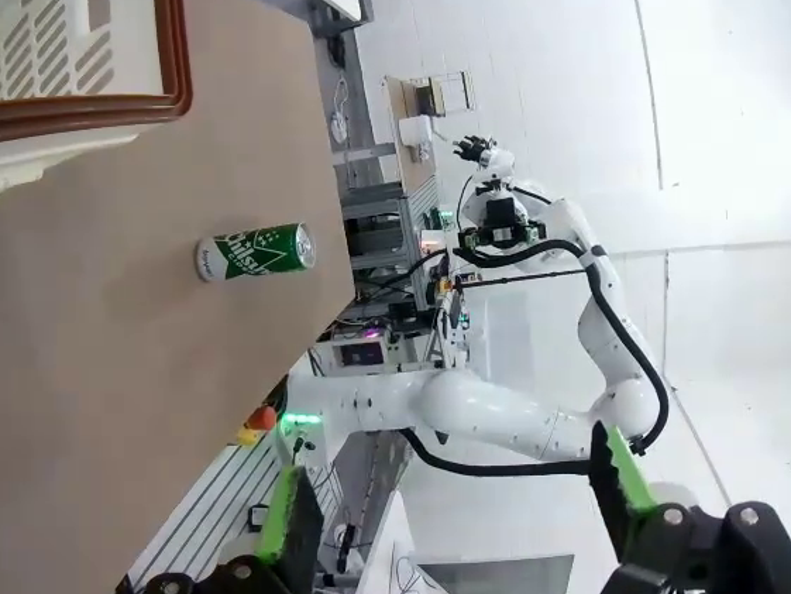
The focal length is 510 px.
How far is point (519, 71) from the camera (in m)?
3.553
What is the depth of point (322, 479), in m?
1.115
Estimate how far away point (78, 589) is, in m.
0.316
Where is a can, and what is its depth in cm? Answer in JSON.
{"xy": [255, 254], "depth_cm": 53.1}
